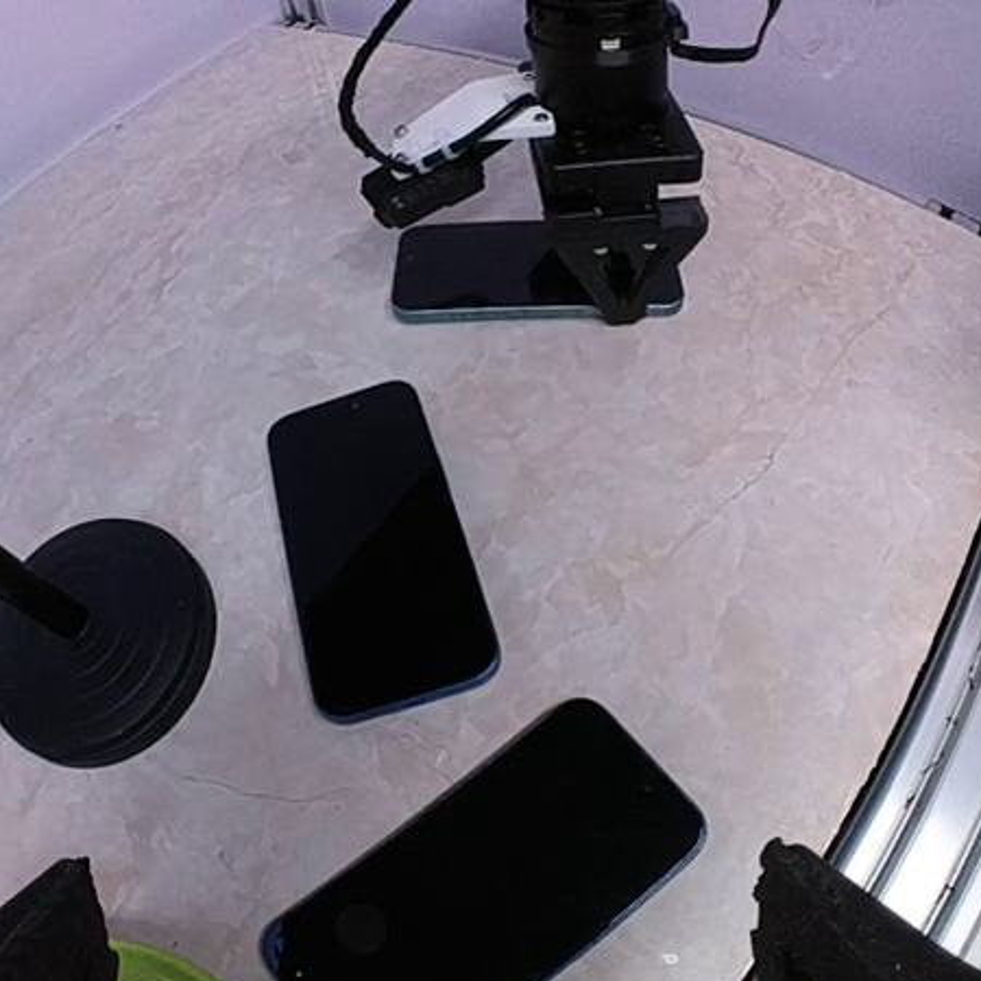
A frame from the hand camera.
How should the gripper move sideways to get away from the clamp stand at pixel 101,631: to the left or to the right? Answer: Right
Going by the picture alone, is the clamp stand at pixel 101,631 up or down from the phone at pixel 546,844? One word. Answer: Up
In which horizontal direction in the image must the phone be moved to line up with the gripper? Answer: Left
